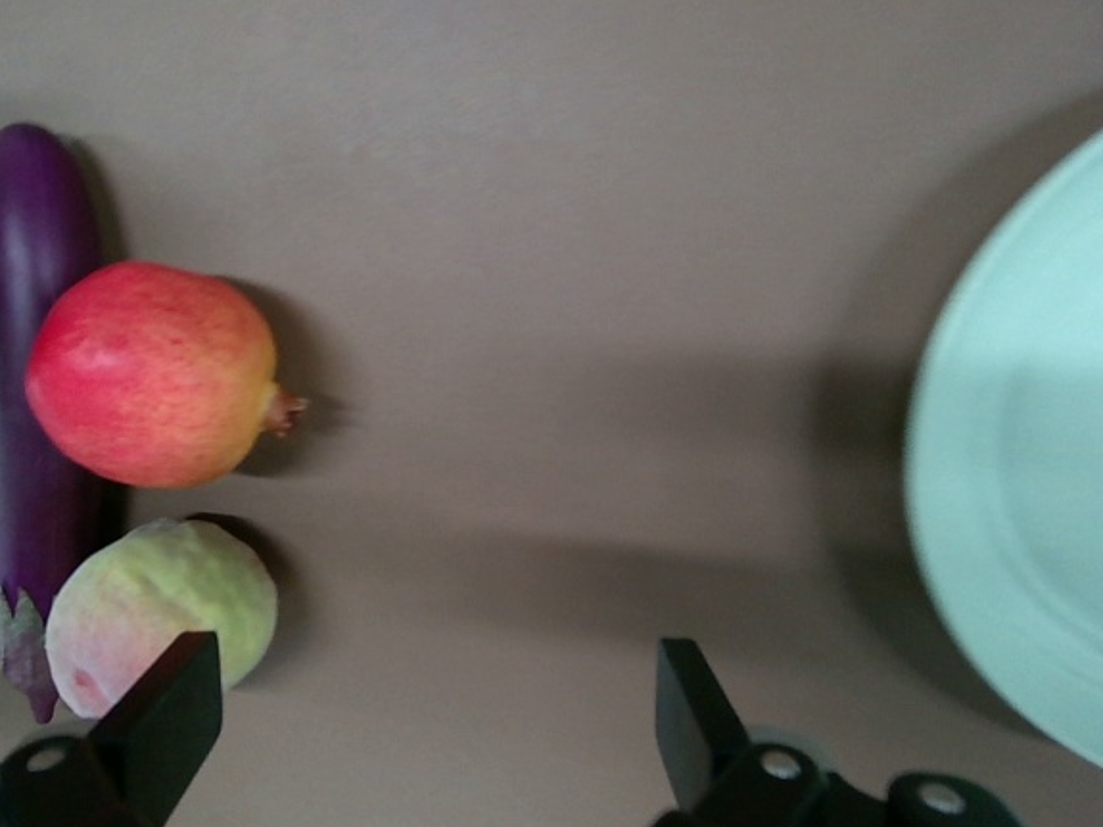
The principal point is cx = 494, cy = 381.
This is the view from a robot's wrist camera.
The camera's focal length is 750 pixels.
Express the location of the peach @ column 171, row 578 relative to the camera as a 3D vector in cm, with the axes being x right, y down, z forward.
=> -11.2, 6.8, 25.6
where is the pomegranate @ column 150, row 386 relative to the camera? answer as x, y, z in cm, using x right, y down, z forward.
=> -10.3, 0.2, 22.1
